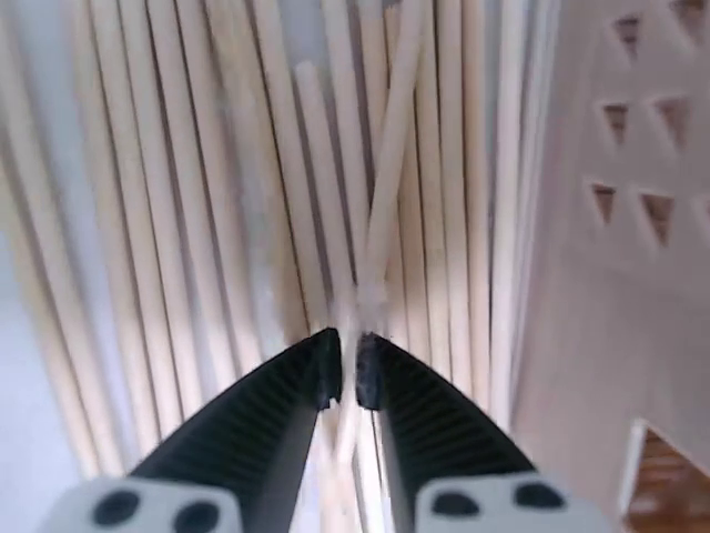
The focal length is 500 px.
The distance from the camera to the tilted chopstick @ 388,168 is 13.0 cm.
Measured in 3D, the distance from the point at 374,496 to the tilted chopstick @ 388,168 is 9.6 cm.
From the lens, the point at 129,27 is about 11.7 cm away.
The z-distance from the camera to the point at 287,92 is 12.3 cm.
